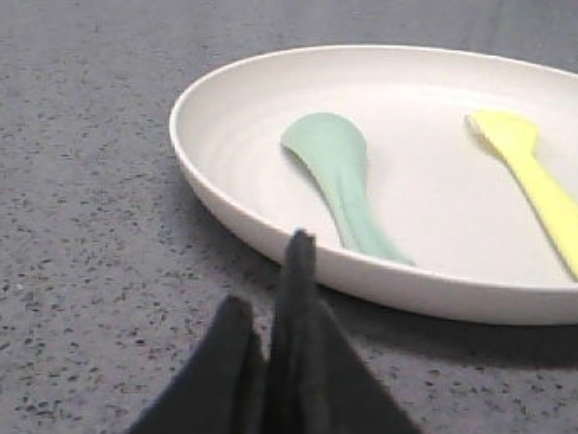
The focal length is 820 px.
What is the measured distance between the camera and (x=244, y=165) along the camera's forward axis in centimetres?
34.9

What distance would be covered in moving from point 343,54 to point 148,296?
0.205 m

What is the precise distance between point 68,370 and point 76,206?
0.325 feet

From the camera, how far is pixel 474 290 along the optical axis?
23.9 centimetres

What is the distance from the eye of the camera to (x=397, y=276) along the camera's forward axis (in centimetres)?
24.5

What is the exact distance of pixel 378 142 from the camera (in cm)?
38.9

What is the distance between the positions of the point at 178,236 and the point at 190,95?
72 mm

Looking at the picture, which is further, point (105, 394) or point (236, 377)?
point (105, 394)

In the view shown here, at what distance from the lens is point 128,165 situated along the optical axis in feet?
1.161

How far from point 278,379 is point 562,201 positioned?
0.822ft

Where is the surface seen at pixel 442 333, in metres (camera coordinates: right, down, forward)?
(0.048, 0.037, 0.262)

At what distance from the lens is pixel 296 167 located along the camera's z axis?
1.181ft

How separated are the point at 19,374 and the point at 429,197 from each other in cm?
18.2

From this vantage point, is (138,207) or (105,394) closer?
(105,394)

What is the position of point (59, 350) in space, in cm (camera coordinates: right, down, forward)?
(-6.6, 3.9, 24.1)

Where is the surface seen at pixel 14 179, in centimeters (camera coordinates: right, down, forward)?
(-11.2, -1.5, 33.4)

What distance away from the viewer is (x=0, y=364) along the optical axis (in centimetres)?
23.4

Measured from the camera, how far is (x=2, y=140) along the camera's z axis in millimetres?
368

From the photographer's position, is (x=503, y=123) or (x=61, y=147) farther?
(x=503, y=123)

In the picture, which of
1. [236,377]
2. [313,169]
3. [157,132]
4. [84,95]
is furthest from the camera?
[84,95]

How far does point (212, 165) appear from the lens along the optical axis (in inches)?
13.03

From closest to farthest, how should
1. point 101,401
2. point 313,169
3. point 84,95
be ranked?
1. point 101,401
2. point 313,169
3. point 84,95

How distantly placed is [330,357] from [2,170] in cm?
27.4
